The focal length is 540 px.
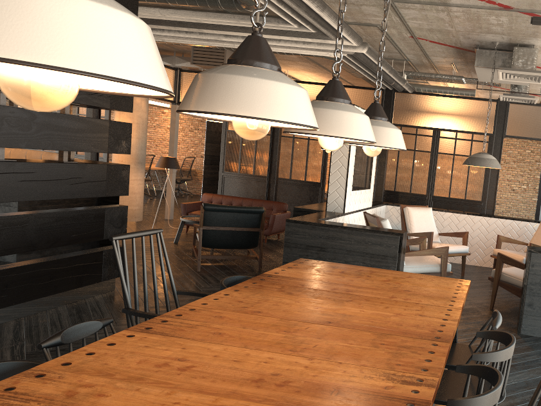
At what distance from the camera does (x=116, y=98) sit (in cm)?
543

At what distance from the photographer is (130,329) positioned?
2172 mm

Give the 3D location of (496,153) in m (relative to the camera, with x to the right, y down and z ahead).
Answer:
(3.68, -0.87, 8.43)

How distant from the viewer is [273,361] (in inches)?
72.8

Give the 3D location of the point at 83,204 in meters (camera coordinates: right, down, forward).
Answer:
(-1.51, 0.03, 5.31)

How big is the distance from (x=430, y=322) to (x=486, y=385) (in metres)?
0.46

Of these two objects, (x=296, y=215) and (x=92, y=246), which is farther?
(x=296, y=215)

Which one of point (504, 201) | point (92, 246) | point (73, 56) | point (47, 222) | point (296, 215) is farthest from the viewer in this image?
point (504, 201)

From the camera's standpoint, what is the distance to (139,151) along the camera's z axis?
405 inches

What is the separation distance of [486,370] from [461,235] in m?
5.48

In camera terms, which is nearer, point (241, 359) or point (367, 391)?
point (367, 391)

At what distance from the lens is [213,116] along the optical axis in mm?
1679

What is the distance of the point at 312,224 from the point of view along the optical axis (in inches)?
211

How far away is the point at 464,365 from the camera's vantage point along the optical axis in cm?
203

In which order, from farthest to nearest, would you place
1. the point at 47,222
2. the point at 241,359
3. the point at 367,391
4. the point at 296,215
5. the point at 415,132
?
the point at 415,132, the point at 296,215, the point at 47,222, the point at 241,359, the point at 367,391

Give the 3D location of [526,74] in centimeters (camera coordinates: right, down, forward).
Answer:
(295, -157, 588)

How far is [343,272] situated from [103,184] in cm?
284

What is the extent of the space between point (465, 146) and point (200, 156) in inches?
334

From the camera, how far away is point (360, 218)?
23.5 ft

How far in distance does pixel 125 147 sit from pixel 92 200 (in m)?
0.57

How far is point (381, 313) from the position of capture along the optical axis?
2444 mm

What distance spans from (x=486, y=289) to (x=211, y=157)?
36.7 feet

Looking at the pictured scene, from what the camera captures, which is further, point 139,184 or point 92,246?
point 139,184
